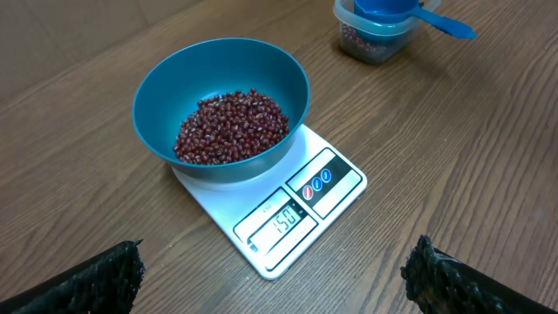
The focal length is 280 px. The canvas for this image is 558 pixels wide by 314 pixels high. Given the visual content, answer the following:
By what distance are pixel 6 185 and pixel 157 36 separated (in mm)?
320

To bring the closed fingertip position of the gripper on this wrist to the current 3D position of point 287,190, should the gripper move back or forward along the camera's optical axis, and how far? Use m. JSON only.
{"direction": "forward", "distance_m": 0.205}

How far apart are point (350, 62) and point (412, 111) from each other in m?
0.125

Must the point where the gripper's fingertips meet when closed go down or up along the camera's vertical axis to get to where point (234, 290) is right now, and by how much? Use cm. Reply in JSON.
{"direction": "down", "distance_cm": 9.1}

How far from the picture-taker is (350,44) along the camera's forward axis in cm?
42.6

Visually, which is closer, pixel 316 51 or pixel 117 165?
pixel 117 165

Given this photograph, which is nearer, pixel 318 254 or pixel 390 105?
pixel 318 254

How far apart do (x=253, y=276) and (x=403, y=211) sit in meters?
0.171

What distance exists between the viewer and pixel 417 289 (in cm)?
9.6

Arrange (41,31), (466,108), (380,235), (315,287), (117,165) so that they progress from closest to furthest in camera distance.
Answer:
1. (315,287)
2. (380,235)
3. (117,165)
4. (466,108)
5. (41,31)

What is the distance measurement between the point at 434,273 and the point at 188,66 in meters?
0.310

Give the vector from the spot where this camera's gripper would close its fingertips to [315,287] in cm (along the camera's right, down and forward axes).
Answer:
(3.4, 8.8, 17.0)

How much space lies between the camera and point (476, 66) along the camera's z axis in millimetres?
425

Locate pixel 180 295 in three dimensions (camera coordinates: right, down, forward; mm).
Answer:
(-94, 130, 265)

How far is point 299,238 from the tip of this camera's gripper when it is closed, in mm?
188

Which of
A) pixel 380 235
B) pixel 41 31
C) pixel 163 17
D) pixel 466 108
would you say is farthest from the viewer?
pixel 163 17

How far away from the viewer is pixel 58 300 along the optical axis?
0.205 feet

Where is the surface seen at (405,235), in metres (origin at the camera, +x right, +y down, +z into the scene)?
(0.129, 0.079, 0.289)

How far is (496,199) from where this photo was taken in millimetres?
307

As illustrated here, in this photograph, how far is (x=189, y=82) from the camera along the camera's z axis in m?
0.328

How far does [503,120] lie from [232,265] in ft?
1.257

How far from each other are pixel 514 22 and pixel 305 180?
0.486 metres

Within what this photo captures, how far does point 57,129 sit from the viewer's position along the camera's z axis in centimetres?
39.0

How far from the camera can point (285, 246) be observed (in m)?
0.272

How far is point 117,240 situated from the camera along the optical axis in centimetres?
29.7

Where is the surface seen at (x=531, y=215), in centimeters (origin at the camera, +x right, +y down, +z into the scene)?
(26.5, 6.0, 29.5)

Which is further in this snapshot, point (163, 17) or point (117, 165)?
point (163, 17)
